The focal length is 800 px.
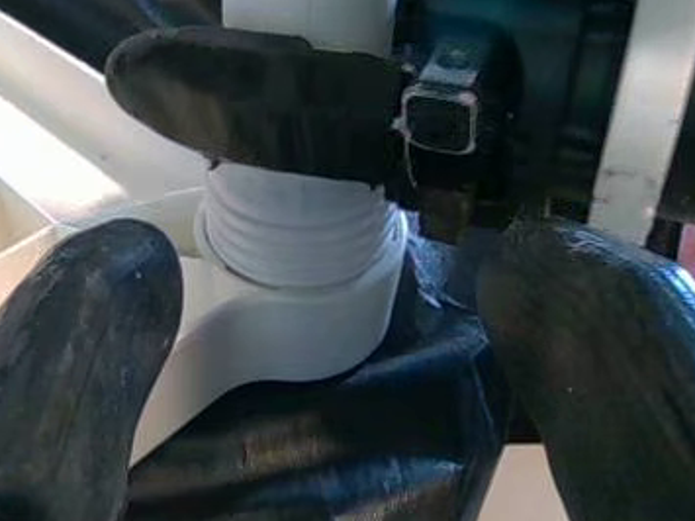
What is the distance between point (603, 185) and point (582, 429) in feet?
0.21

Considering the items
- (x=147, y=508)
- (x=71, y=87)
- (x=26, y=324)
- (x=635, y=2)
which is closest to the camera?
(x=26, y=324)

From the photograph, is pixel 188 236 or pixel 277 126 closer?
pixel 277 126

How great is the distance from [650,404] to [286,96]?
9.1 cm

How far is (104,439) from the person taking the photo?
0.07m

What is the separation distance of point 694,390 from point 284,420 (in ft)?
0.46

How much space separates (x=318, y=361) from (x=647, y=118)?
0.10 meters

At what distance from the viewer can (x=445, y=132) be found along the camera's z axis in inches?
5.24

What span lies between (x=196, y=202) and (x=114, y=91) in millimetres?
54

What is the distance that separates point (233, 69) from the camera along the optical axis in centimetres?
14.3

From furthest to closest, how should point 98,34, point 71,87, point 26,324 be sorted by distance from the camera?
point 98,34
point 71,87
point 26,324

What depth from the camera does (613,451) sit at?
0.247ft

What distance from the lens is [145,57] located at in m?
0.15

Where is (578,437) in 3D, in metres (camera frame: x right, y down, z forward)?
(0.022, 0.017, 0.082)

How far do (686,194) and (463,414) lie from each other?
0.08 m

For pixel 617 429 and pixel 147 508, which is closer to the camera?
pixel 617 429

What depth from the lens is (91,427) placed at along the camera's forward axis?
68 mm

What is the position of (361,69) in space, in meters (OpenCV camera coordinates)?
(0.002, -0.033, 0.139)

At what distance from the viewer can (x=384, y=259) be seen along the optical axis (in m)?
0.20

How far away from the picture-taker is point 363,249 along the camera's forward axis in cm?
19.1

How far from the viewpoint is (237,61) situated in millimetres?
143

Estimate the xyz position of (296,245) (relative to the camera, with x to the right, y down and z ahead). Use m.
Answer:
(-0.012, -0.003, 0.183)
